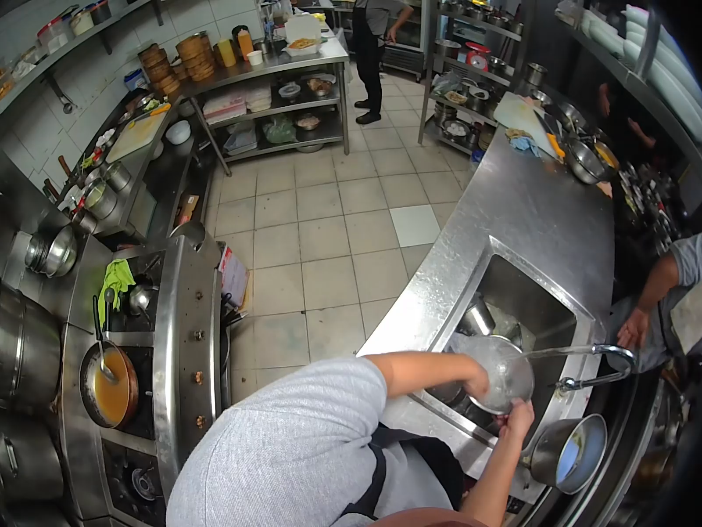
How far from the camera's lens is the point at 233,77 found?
137.8cm

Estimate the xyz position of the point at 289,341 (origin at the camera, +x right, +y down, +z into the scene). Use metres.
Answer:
(-0.334, 0.429, 1.412)

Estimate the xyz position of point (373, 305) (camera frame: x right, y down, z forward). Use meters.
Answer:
(0.127, 0.228, 1.479)

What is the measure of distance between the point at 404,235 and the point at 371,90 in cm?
140.6

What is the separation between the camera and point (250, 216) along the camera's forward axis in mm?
1782

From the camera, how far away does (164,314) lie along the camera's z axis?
0.694 meters

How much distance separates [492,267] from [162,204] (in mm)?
1639

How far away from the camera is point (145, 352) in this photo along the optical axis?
2.072 ft

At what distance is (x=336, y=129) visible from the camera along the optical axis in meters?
1.877

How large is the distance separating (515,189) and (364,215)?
1.106m

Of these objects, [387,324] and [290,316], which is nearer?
[387,324]

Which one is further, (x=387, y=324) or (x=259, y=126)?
(x=259, y=126)

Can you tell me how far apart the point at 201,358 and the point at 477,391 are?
0.891 meters

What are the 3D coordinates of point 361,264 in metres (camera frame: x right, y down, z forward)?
(0.064, 0.006, 1.600)

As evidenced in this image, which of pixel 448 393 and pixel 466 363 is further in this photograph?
pixel 448 393

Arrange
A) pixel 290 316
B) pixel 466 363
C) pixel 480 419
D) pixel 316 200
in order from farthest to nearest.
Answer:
pixel 316 200, pixel 290 316, pixel 480 419, pixel 466 363

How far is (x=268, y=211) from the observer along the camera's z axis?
70.78 inches

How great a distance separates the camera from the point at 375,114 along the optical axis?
84.88 inches

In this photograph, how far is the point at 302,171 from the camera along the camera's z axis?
1.912 metres

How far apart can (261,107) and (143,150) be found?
2.861 ft

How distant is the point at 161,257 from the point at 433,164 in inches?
75.83

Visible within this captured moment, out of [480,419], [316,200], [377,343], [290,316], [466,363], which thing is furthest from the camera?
[316,200]

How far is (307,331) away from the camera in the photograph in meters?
1.421
